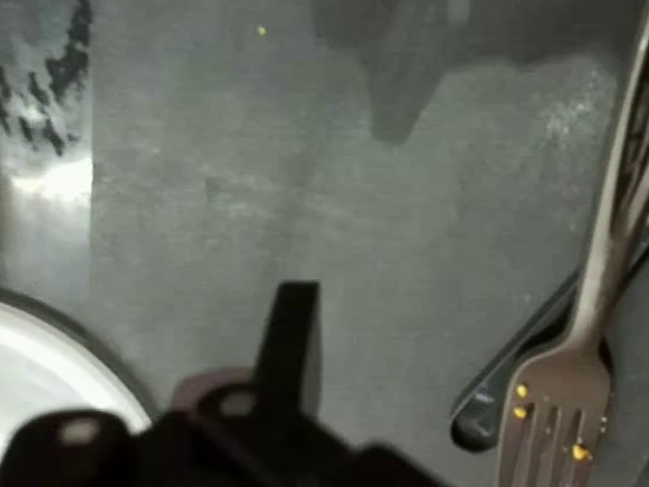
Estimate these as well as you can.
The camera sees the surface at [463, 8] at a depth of 182 mm.
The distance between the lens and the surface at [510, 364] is 224 mm.
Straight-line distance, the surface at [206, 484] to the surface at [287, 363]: 22 mm.
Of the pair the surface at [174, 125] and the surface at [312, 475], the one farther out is the surface at [174, 125].
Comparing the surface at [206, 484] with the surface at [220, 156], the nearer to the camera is the surface at [206, 484].
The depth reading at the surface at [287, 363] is 127 mm.
